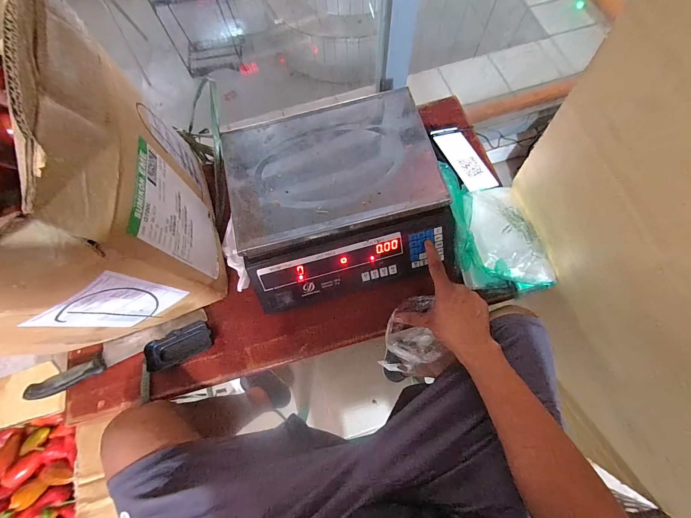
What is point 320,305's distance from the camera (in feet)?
1.680

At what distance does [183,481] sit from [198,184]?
44.7 cm

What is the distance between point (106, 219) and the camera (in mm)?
289

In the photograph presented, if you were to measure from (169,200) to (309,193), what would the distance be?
19.6cm

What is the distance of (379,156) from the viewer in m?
0.478

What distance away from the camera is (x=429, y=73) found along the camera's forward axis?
114.0 cm

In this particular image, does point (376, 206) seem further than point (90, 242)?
Yes

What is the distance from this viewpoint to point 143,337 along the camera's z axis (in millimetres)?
525

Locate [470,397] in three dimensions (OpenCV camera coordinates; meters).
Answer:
(0.168, 0.186, 0.393)

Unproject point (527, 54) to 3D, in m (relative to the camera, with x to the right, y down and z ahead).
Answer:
(0.761, -0.854, 1.222)

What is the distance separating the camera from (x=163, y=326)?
0.518 m

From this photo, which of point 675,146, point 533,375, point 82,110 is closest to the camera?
point 675,146

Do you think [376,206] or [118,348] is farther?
[118,348]

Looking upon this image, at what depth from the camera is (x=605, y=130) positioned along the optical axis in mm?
319

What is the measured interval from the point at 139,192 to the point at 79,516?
65.1cm

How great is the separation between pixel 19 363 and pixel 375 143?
1434mm

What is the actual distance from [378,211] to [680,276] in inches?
13.27

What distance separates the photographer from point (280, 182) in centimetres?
47.6

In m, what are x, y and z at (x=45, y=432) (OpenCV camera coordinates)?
(-0.683, 0.395, 0.666)

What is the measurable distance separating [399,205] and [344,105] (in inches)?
8.25

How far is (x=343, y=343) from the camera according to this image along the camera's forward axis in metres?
0.510

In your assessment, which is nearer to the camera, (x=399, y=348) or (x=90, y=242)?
(x=90, y=242)

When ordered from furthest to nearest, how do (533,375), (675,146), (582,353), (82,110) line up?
(582,353)
(533,375)
(82,110)
(675,146)
